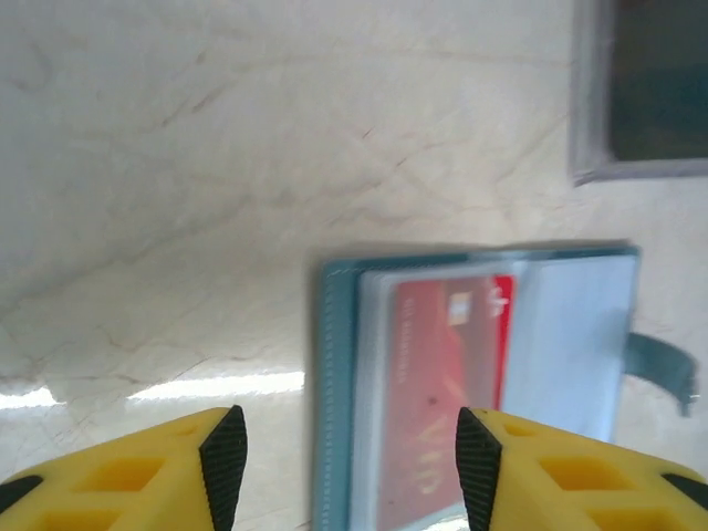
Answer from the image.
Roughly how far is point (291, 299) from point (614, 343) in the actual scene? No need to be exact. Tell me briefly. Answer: About 16 cm.
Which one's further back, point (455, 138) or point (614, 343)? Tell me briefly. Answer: Farther: point (614, 343)
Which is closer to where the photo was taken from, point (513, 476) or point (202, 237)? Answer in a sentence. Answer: It's point (513, 476).
